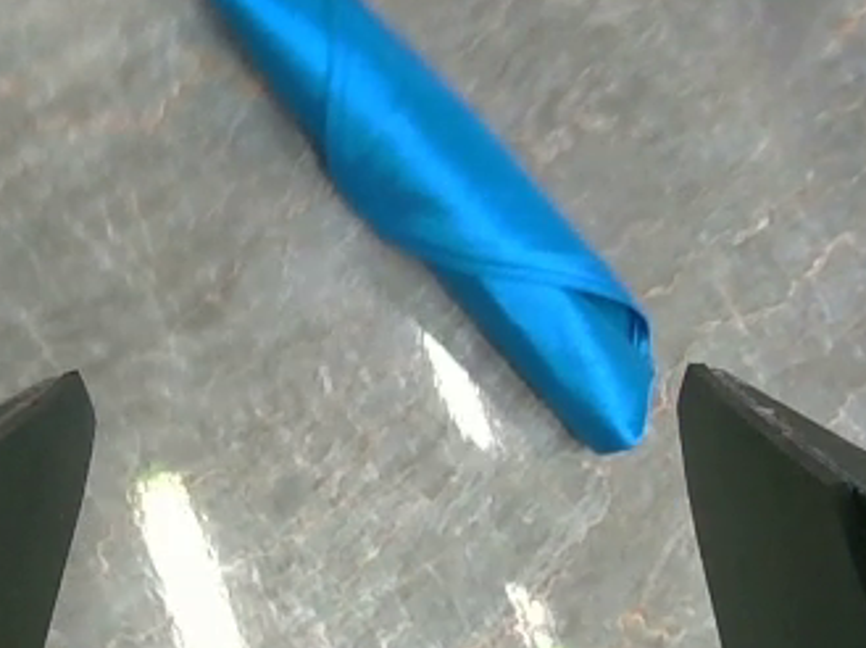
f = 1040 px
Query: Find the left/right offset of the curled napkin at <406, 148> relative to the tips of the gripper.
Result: right: 0.7 cm
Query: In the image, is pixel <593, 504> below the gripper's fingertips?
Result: yes
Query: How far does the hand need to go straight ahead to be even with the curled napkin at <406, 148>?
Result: approximately 20.2 cm
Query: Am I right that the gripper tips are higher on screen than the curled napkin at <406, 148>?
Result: no
